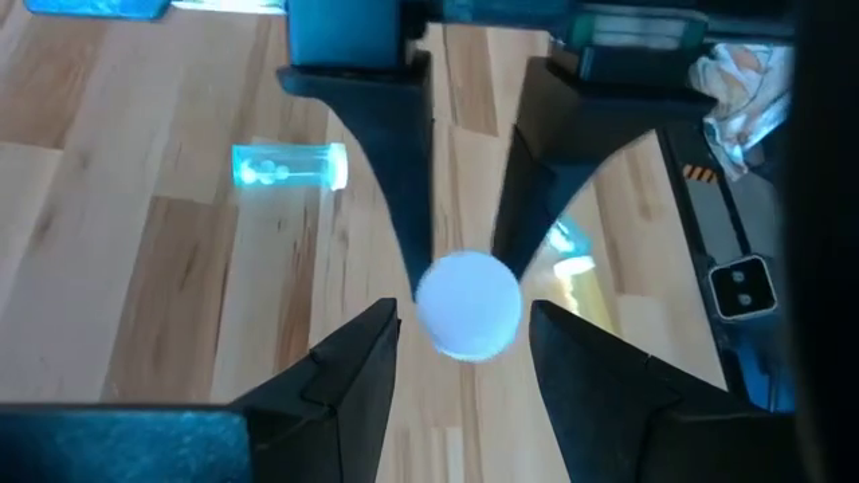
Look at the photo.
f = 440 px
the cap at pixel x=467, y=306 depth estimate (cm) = 10
